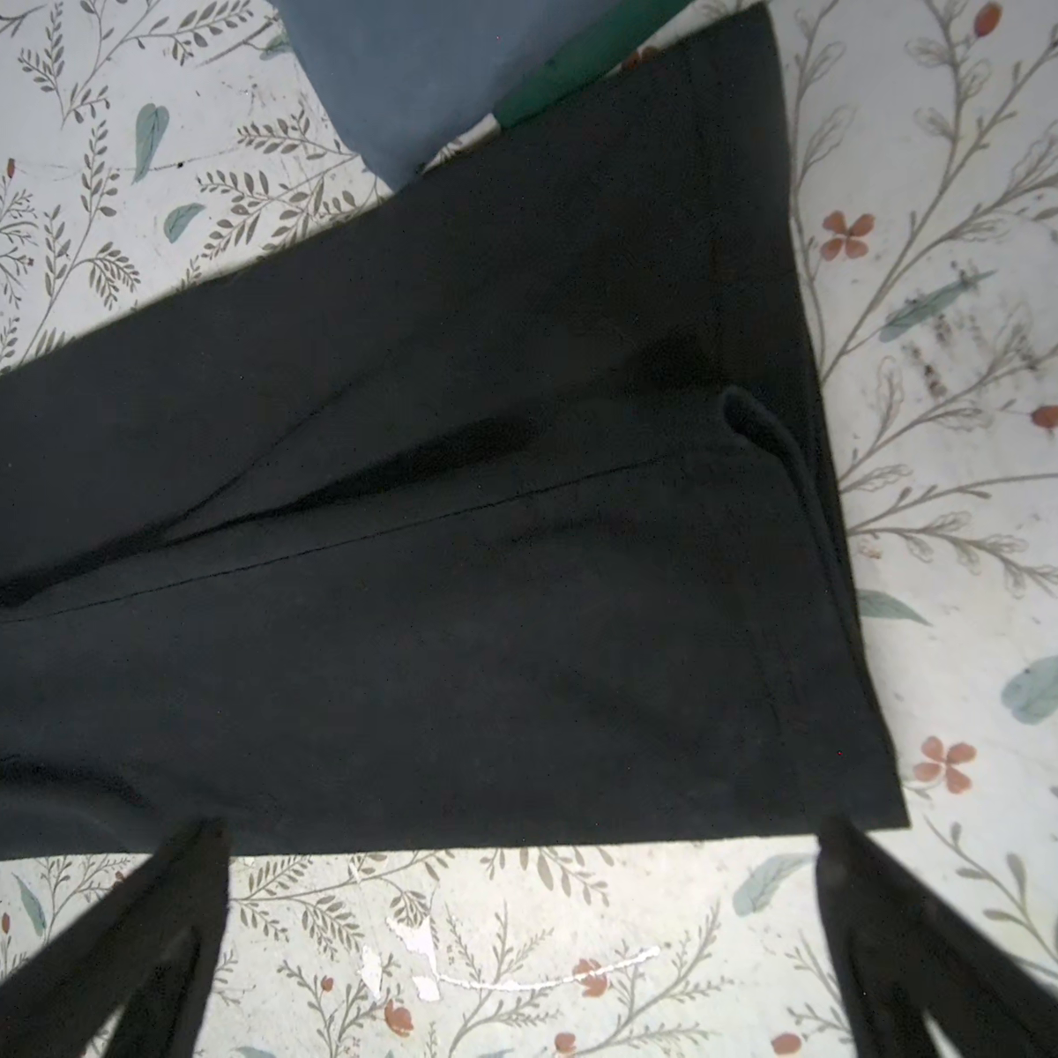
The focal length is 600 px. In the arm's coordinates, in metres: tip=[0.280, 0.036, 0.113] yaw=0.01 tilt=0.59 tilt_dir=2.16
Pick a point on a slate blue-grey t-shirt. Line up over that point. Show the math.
Slate blue-grey t-shirt: pixel (405, 73)
Going straight down, the gripper lands at: (621, 697)
Gap right in the image ≈ -0.053 m
Gap up in the image ≈ 0.169 m
Image right, in the arm's axes = (cos(yaw), sin(yaw)) = (cos(0.01), sin(0.01)) = (1.000, 0.010)
Image up, in the arm's axes = (-sin(yaw), cos(yaw)) = (-0.010, 1.000)
Move = gap right * image right + gap up * image up = -0.053 * (1.000, 0.010) + 0.169 * (-0.010, 1.000) = (-0.055, 0.168) m
Goal = tip + move = (0.280, 0.036) + (-0.055, 0.168) = (0.225, 0.204) m
Distance to move = sqrt((-0.055)^2 + 0.168^2) = 0.177 m
Lined up already (within 0.02 m)? 0.177 >= 0.02, so no
